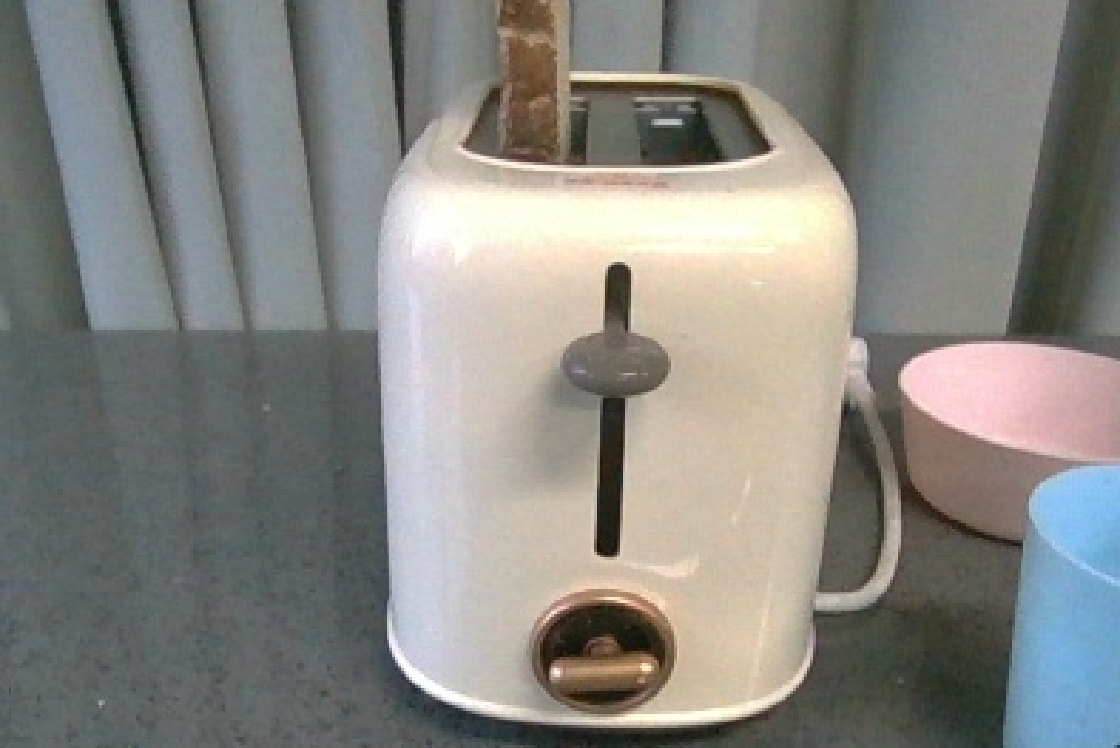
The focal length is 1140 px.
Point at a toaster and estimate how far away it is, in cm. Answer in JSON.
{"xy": [618, 325], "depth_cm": 26.6}
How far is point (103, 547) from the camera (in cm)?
44.3
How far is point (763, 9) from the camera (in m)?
0.57
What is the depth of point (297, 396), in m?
0.57
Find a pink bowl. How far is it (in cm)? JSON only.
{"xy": [1002, 413], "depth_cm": 50.8}
